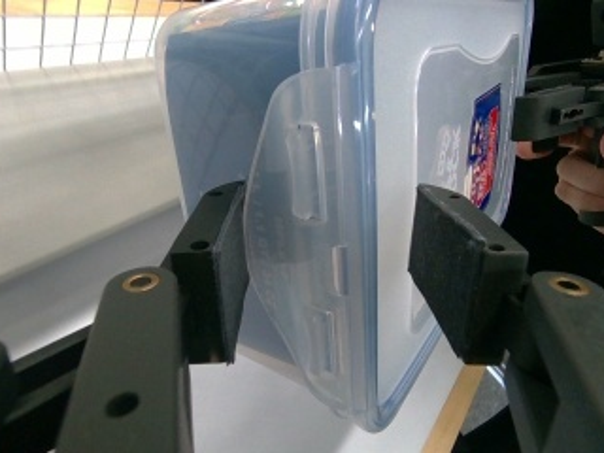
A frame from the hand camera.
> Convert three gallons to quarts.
12 quarts
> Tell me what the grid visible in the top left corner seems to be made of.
It seems to be made of thin metal wire.
> Give an estimate of the distance between the container located at (355, 140) and the spot at pixel (93, 274).
23.1 centimeters.
> depth of the container located at (355, 140)
9.7 centimeters.
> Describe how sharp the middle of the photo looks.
Fairly clear, slightly soft
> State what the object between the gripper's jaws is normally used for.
Storing food
> In terms of depth, which comes first from the camera: the spot at pixel (110, 100) or the spot at pixel (93, 274)?
The spot at pixel (93, 274).
